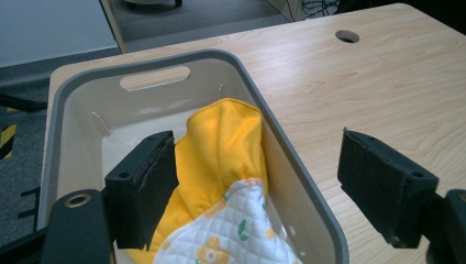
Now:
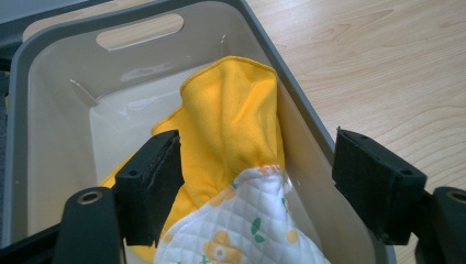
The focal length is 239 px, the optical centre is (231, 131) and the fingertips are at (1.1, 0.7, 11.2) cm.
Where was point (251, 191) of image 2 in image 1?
[239, 199]
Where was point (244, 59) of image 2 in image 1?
[237, 101]
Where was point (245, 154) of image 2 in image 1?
[235, 169]
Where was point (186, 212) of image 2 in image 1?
[183, 223]
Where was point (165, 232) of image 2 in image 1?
[164, 239]
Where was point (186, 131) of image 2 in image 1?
[187, 155]
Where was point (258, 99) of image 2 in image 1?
[247, 130]
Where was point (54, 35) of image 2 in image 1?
[89, 77]
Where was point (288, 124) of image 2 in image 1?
[270, 155]
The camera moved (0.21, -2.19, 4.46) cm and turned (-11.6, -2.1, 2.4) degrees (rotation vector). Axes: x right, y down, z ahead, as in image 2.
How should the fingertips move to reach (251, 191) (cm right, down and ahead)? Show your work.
Match in image 1: (239, 199)
Lens distortion: small
Without the rotation = (239, 199) rotated by (11.6, 2.1, -2.4) degrees = (249, 148)
Shift in y = 148 − 191 = -43 px
Pixels from centre = 148 − 131 = 17 px
Depth = (focal length × move down − pixels from centre × move ahead) ÷ shift = (239 × (-2.19) − 17 × 4.46) ÷ (-43) = (-523.41 − 75.82) ÷ (-43) = -599.23 ÷ (-43) = 13.9 cm
Right of the camera = (x − centre x) × depth ÷ focal length = (251 − 231) × 13.9 ÷ 239 = 1.2 cm
Down from the camera = (y − centre y) × depth ÷ focal length = (191 − 131) × 13.9 ÷ 239 = 3.5 cm
Offset = (right, down, depth) − fingertips = (1.2, 3.5, 13.9) − (1.1, 0.7, 11.2) = (0.1, 2.8, 2.7) cm
If I closed now, would that point be between the fingertips? no
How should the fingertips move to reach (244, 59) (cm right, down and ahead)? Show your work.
Match in image 1: (237, 101)
Lens distortion: small
Without the rotation = (237, 101) rotated by (11.6, 2.1, -2.4) degrees = (244, 49)
Shift in y = 49 − 59 = -10 px
Pixels from centre = 49 − 131 = -82 px
Depth = (focal length × move down − pixels from centre × move ahead) ÷ shift = (239 × (-2.19) − (-82) × 4.46) ÷ (-10) = (-523.41 − (-365.72)) ÷ (-10) = -157.69 ÷ (-10) = 15.8 cm
Right of the camera = (x − centre x) × depth ÷ focal length = (244 − 231) × 15.8 ÷ 239 = 0.9 cm
Down from the camera = (y − centre y) × depth ÷ focal length = (59 − 131) × 15.8 ÷ 239 = -4.8 cm
Offset = (right, down, depth) − fingertips = (0.9, -4.8, 15.8) − (1.1, 0.7, 11.2) = (-0.2, -5.5, 4.6) cm
If I closed now, would that point be between the fingertips? no
